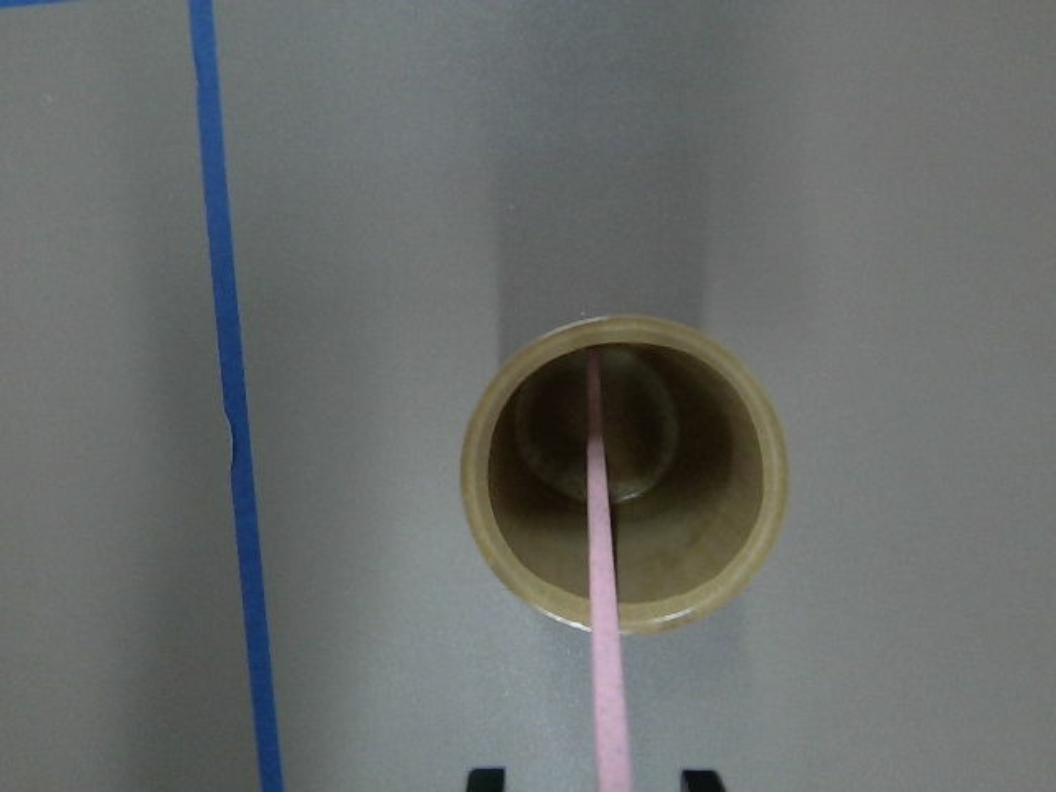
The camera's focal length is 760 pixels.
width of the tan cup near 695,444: 83 mm
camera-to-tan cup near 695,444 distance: 271 mm
